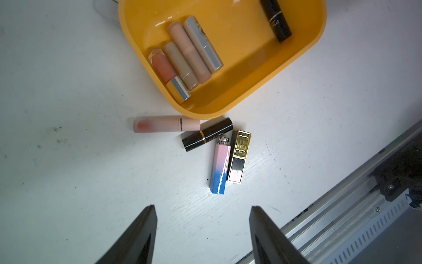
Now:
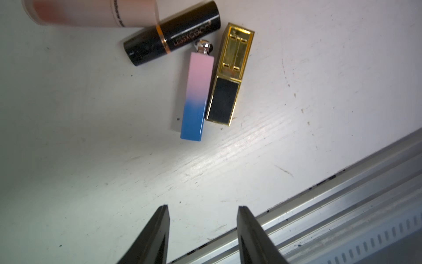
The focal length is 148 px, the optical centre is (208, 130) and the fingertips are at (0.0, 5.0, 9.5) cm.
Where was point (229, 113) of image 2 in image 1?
[240, 175]
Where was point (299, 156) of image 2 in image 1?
[282, 198]
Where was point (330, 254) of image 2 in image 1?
out of view
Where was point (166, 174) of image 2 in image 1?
[198, 217]
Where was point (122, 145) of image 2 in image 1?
[171, 199]
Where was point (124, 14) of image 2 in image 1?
[184, 127]
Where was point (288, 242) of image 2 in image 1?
out of view
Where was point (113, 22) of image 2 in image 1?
[177, 130]
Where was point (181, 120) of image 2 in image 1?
[209, 180]
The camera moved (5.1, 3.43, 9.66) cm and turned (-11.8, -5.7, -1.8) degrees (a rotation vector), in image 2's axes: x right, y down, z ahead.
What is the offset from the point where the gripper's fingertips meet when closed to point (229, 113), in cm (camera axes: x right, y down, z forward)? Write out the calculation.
Match in image 1: (240, 175)
Lens distortion: small, but non-square pixels can throw off triangulation
Estimated depth ≈ 12.9 cm
Right of the camera = (x − centre x) × depth / focal length = (229 − 208) × 12.9 / 148 = 1.8 cm
Down from the camera = (y − centre y) × depth / focal length = (113 − 130) × 12.9 / 148 = -1.5 cm
From the fingertips = (right, down, depth) − fingertips = (1.8, -1.5, 12.9) − (0.0, 5.0, 9.5) = (1.8, -6.5, 3.4) cm
Between the fingers? no
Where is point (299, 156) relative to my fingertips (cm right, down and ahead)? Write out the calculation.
Match in image 1: (282, 198)
Lens distortion: small, but non-square pixels can throw off triangulation
Estimated depth ≈ 17.0 cm
Right of the camera = (x − centre x) × depth / focal length = (299 − 208) × 17.0 / 148 = 10.5 cm
Down from the camera = (y − centre y) × depth / focal length = (156 − 130) × 17.0 / 148 = 3.0 cm
From the fingertips = (right, down, depth) − fingertips = (10.5, 3.0, 17.0) − (0.0, 5.0, 9.5) = (10.5, -2.0, 7.5) cm
Between the fingers? no
